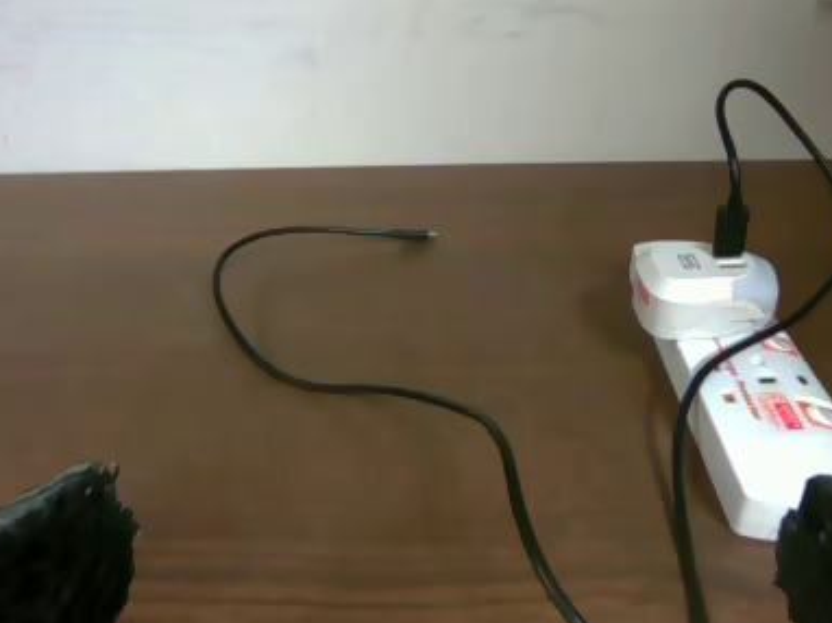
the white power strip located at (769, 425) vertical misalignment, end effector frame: 128mm down
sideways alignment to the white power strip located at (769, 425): 134mm to the right
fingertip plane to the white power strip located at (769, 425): 177mm
